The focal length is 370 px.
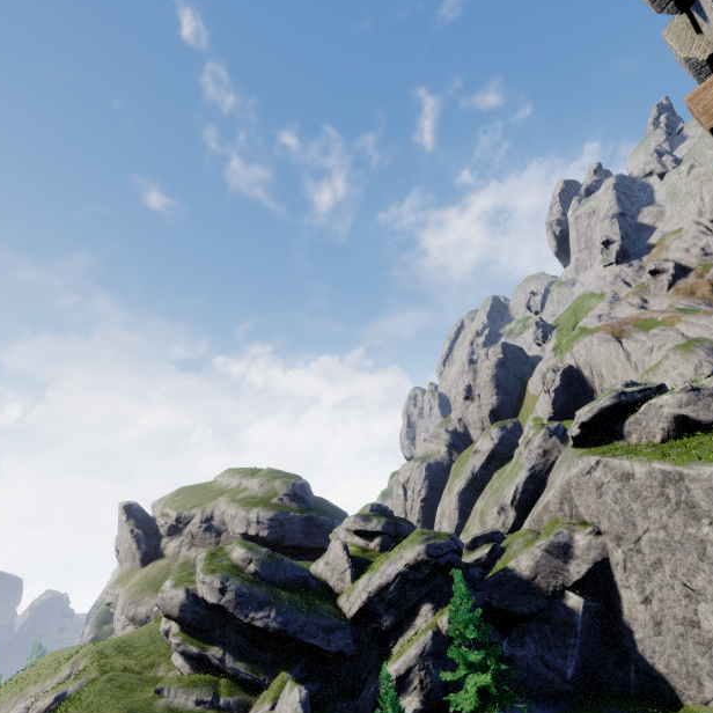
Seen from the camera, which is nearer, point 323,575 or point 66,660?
point 323,575

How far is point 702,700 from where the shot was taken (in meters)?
25.4

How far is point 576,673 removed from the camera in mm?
29951

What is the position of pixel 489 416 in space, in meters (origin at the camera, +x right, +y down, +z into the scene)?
(27.63, 12.41, 76.71)

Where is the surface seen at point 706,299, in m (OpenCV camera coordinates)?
(55.28, -9.03, 57.94)

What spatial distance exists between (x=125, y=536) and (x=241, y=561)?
135 ft

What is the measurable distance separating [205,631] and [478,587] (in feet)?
80.5

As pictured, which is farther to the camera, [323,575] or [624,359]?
[624,359]

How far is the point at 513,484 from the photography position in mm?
47537

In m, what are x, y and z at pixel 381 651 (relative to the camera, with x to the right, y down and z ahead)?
(2.12, 24.88, 31.10)

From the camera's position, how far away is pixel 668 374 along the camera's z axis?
1733 inches

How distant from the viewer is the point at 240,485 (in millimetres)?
69445

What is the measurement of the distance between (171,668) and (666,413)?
1955 inches

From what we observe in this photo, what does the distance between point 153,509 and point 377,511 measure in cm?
5298

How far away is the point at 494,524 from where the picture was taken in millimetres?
45416

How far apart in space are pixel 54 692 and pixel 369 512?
32983 millimetres

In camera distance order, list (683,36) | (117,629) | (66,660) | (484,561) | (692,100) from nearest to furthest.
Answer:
(692,100) → (683,36) → (484,561) → (66,660) → (117,629)

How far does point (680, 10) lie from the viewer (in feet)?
27.1

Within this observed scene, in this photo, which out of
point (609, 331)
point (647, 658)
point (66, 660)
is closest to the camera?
point (647, 658)

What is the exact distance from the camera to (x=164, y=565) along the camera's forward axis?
192 feet

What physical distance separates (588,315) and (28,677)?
10051 cm

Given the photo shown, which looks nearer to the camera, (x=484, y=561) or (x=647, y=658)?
(x=647, y=658)

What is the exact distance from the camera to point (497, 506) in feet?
154
